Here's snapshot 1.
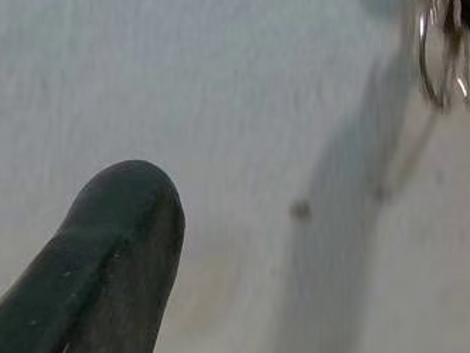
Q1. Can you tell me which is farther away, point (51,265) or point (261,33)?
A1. Point (261,33).

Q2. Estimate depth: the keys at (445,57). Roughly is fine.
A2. Roughly 205 millimeters.

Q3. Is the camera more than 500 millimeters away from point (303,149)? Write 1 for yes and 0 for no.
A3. 0

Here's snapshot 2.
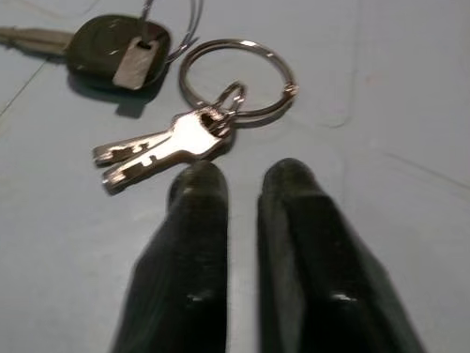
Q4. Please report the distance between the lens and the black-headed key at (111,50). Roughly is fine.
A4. Roughly 116 millimeters.

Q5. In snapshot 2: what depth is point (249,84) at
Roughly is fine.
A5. Roughly 134 millimeters.

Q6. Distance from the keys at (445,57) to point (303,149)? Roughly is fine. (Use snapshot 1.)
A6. Roughly 63 millimeters.

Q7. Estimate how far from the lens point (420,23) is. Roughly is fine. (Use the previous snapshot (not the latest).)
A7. Roughly 198 millimeters.

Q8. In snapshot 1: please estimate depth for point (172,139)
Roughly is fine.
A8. Roughly 190 millimeters.

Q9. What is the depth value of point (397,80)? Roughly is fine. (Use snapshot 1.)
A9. Roughly 203 millimeters.

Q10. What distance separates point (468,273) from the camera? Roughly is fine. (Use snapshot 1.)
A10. Roughly 245 millimeters.

